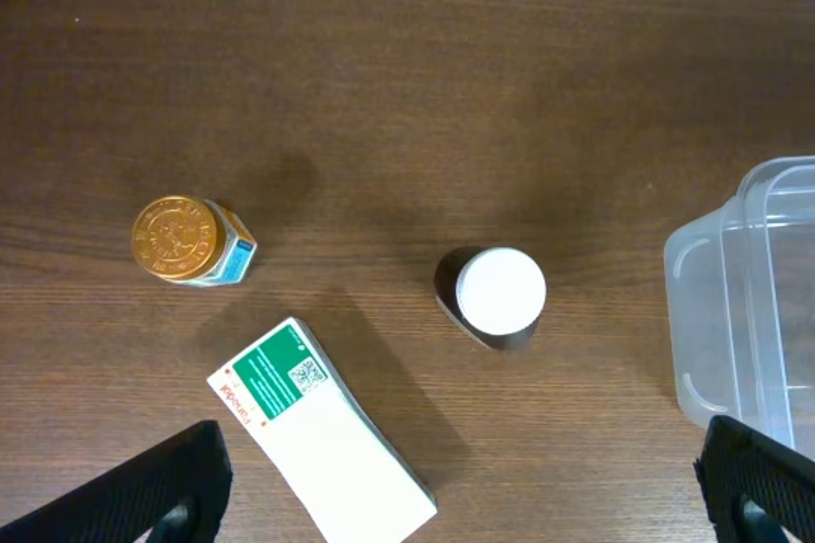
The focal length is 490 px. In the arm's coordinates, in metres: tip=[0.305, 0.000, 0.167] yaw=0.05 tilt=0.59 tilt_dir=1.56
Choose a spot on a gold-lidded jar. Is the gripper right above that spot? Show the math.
Gold-lidded jar: pixel (177, 228)
Where the gripper would land: (453, 375)
Offset right in the picture: about -0.128 m
Offset up in the picture: about 0.068 m
Picture right, in the arm's axes = (cos(yaw), sin(yaw)) = (cos(0.05), sin(0.05)) = (0.999, 0.050)
Picture up, in the arm's axes = (-sin(yaw), cos(yaw)) = (-0.050, 0.999)
Move = offset right * picture right + offset up * picture up = -0.128 * (0.999, 0.050) + 0.068 * (-0.050, 0.999) = (-0.131, 0.062) m
Goal = tip + move = (0.305, 0.000) + (-0.131, 0.062) = (0.174, 0.062) m
Length of the move = sqrt((-0.131)^2 + 0.062^2) = 0.145 m
Lined up (within 0.02 m)? 0.145 >= 0.02, so no
